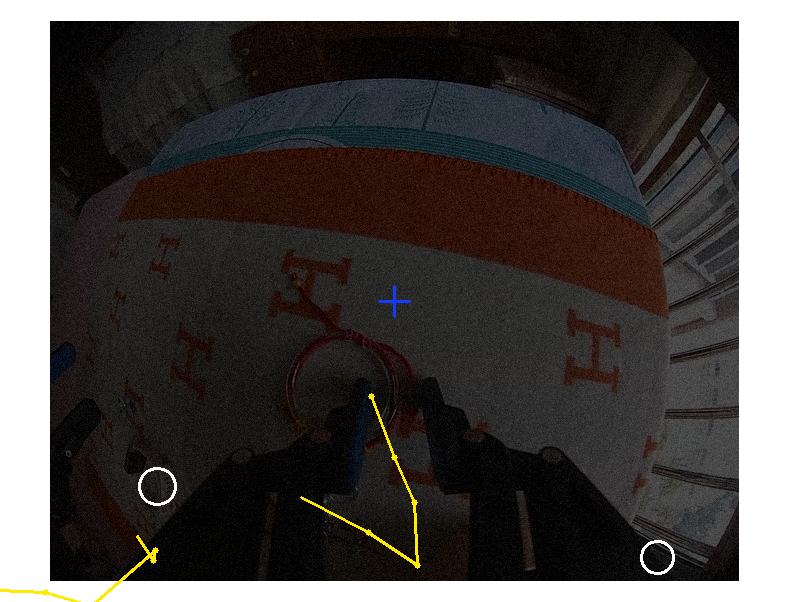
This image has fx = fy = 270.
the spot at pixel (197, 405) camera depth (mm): 135
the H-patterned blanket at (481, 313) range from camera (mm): 134
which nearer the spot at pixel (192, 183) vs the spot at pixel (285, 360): spot at pixel (285, 360)
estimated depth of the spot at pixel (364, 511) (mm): 115
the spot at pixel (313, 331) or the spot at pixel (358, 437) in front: spot at pixel (358, 437)
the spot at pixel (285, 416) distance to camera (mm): 130
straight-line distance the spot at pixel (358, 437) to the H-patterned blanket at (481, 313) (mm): 89
